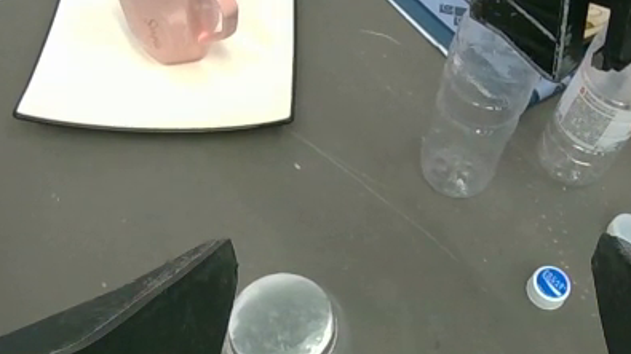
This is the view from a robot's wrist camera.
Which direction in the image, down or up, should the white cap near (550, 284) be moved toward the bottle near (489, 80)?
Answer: Up
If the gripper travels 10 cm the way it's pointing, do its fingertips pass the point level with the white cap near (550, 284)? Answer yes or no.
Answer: No
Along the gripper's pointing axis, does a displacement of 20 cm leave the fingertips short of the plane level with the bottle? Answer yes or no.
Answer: Yes
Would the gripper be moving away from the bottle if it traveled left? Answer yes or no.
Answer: Yes
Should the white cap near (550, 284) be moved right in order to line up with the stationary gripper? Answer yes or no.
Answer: No
